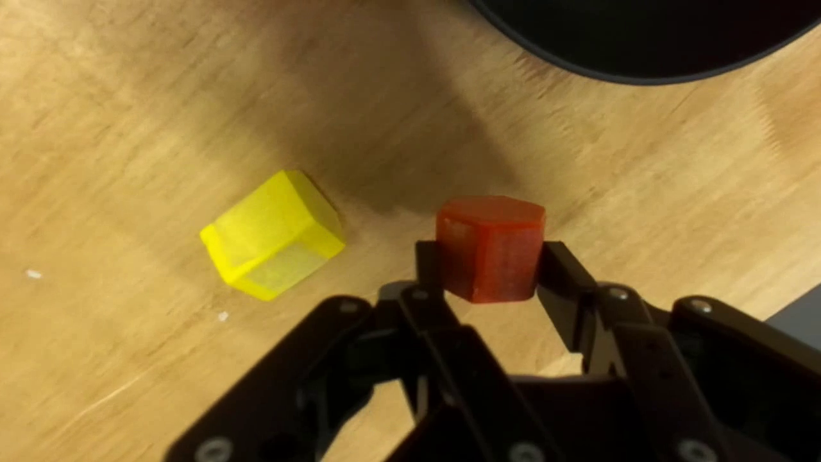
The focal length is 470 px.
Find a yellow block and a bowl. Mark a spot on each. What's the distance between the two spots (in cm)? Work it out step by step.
Yellow block: at (269, 234), depth ≈ 16.9 cm
Bowl: at (648, 42), depth ≈ 16.0 cm
Offset across the image ≈ 14.7 cm
Depth offset = 16.9 − 16.0 = 0.9 cm
Straight-line distance = √(offset across the image² + depth offset²) = √(14.7² + 0.9²) = 14.7 cm
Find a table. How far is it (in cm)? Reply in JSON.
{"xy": [128, 346], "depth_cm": 21.8}
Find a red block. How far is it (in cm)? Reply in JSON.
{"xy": [490, 251], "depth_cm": 15.1}
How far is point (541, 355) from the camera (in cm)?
26.2
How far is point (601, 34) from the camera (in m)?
0.166
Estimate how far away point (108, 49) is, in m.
0.168
